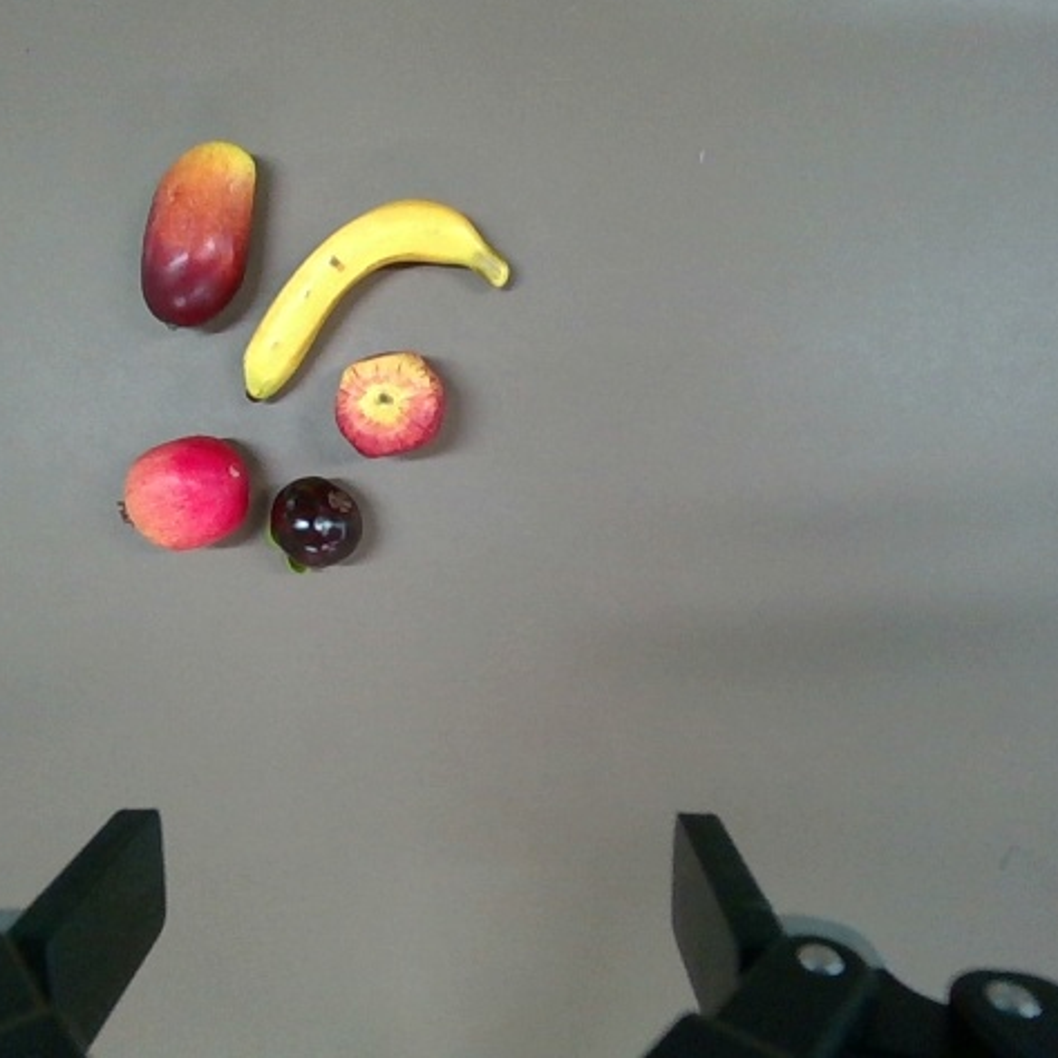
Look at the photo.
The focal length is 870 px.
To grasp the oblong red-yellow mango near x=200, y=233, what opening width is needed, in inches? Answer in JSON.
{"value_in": 2.5}
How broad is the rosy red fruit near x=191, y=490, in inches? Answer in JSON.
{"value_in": 3.1}
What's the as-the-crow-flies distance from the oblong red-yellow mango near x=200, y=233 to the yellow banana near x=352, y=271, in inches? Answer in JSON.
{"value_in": 3.8}
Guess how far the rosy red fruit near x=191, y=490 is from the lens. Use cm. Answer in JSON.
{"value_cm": 54.9}
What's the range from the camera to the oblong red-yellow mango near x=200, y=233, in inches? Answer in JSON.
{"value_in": 21.4}
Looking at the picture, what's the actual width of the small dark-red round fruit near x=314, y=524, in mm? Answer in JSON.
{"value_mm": 59}
